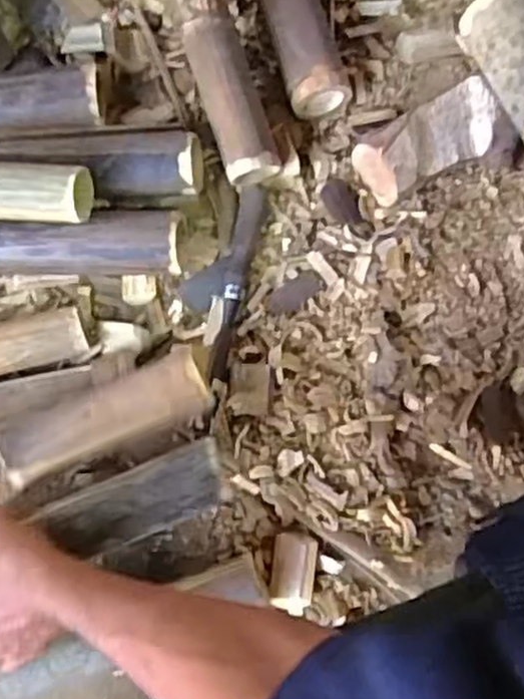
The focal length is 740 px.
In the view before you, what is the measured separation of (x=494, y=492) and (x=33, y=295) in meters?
0.467

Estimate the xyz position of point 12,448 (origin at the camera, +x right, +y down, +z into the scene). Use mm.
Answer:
(-202, 82, 603)

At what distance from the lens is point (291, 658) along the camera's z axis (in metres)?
0.362

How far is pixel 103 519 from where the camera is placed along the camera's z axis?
0.586 m

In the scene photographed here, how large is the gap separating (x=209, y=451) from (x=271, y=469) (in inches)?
3.60

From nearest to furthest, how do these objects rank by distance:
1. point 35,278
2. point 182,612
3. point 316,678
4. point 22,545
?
1. point 316,678
2. point 182,612
3. point 22,545
4. point 35,278

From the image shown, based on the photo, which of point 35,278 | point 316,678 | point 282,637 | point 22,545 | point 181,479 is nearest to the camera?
point 316,678

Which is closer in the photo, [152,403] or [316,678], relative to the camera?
[316,678]

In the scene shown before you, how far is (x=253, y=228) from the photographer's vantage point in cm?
69.9

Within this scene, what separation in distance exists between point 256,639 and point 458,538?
0.327m

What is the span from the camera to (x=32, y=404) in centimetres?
68.0

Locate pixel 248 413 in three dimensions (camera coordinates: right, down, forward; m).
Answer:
(-0.012, 0.060, 0.681)

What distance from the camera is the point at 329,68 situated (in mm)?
716

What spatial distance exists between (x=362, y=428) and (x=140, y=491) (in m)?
0.210

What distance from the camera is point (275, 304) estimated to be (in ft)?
2.315

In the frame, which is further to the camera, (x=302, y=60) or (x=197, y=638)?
(x=302, y=60)

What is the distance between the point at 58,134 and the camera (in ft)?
2.325

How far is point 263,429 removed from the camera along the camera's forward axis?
680mm

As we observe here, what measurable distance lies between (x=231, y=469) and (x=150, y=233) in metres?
0.224

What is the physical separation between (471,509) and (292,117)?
16.35 inches

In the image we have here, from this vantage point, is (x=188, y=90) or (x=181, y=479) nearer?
(x=181, y=479)

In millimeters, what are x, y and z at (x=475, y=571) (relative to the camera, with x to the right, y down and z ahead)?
(136, 142, 467)

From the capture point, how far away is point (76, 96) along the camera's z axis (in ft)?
2.301
